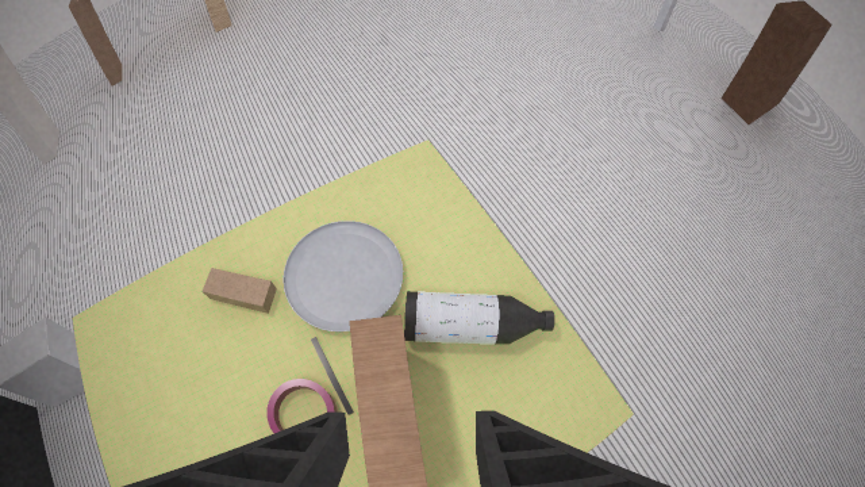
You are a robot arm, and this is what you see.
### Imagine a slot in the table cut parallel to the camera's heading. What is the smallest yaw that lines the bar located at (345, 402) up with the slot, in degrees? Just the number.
34

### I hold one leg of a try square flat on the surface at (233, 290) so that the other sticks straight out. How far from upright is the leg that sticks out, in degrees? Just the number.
1

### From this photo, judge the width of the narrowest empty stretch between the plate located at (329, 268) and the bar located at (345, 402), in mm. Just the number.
14

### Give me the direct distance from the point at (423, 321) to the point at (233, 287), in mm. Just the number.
299

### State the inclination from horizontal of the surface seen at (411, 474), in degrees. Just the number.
0

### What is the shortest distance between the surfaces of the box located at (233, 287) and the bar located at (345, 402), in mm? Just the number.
82

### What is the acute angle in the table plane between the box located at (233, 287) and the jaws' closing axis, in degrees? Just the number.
11

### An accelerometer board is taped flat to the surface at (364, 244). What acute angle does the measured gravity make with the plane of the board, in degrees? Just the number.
89

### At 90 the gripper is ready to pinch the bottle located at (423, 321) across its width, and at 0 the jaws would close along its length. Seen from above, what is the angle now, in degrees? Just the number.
3

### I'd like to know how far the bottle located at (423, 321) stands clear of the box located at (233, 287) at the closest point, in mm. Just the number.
208

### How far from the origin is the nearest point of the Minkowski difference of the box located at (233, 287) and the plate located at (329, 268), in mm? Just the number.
15

